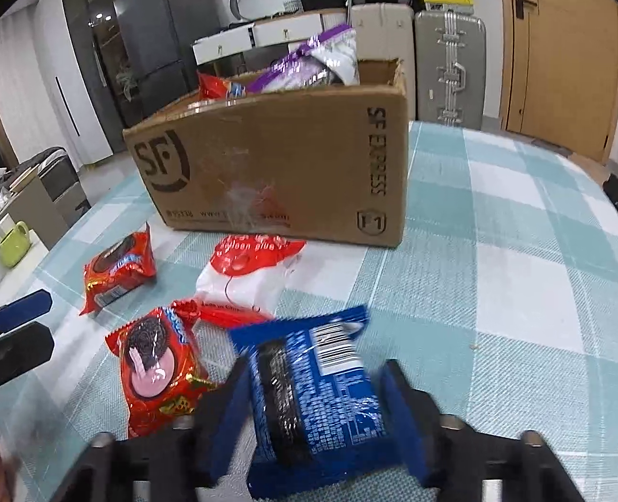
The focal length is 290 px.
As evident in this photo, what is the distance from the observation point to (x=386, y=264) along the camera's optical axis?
0.650 feet

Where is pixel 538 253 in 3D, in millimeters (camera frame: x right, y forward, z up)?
(185, 185, 5)

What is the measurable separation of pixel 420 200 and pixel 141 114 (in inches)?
111.55

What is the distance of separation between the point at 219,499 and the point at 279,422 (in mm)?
64

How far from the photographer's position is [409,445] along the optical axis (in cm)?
6.9

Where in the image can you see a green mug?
(15,243)

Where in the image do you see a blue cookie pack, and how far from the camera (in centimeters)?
(316, 394), 10.6 centimeters

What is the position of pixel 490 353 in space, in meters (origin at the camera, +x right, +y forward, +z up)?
(0.103, 0.136, -0.055)

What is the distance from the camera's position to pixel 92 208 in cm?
39.6

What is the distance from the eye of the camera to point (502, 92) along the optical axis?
1549mm

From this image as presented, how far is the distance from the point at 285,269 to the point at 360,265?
0.169ft

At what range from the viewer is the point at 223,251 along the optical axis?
19.1cm

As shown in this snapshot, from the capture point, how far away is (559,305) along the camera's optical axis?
0.483 feet

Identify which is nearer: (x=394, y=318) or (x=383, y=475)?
(x=383, y=475)

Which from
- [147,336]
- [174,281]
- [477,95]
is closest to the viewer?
[147,336]

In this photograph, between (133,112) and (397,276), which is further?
(133,112)

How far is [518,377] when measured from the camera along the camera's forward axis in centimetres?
12.1

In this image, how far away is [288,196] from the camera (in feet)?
0.643

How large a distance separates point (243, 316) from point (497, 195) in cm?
26.0
